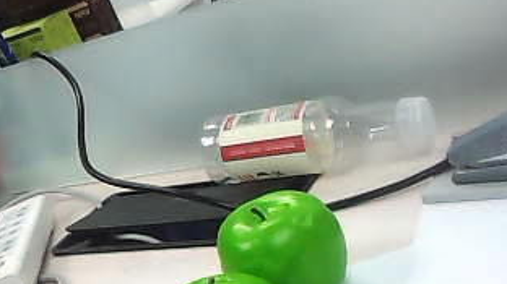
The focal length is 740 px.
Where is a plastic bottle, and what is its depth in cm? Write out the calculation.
Location: (314, 135)
Endpoints: (202, 146), (434, 126)
Span in the image = sqrt((434 - 202)^2 + (146 - 126)^2) = 233 px
Actual span: about 20.4 cm
Distance = focal length * actual span / span in the image = 740 * 20.4 / 233 = 64.8 cm
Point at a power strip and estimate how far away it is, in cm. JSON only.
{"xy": [4, 276], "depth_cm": 63.0}
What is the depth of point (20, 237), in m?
0.705
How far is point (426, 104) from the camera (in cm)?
58.5
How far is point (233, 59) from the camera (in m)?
0.693
